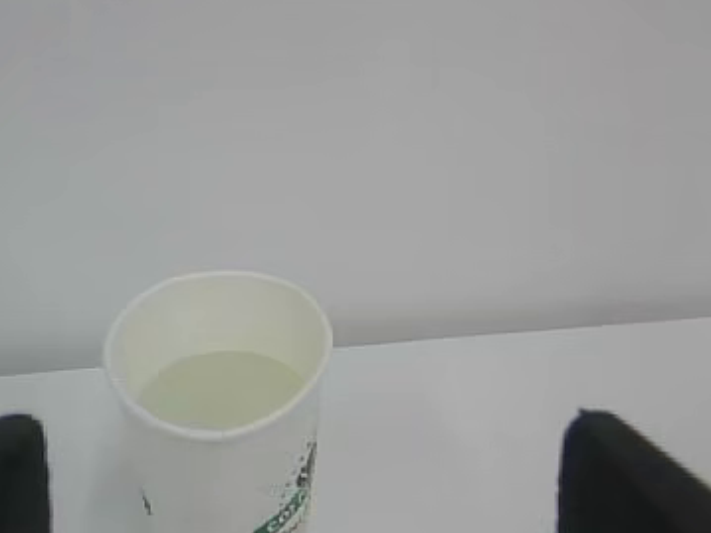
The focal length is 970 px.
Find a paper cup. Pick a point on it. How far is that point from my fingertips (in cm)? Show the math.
Where the fingertips would meet: at (303, 485), depth ~ 12.0 cm
Paper cup: at (222, 452), depth ~ 30.5 cm
Ahead = object depth - fingertip depth = 30.5 - 12.0 = 18.5 cm
Right of the fingertips ~ -2.2 cm
Down from the fingertips ~ 3.8 cm
Straight-line distance = sqrt(ahead**2 + right**2 + down**2) = sqrt(18.5**2 + (-2.2)**2 + 3.8**2) = 19.0 cm
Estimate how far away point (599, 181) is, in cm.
50.1
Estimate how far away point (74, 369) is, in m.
0.543
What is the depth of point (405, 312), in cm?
54.1
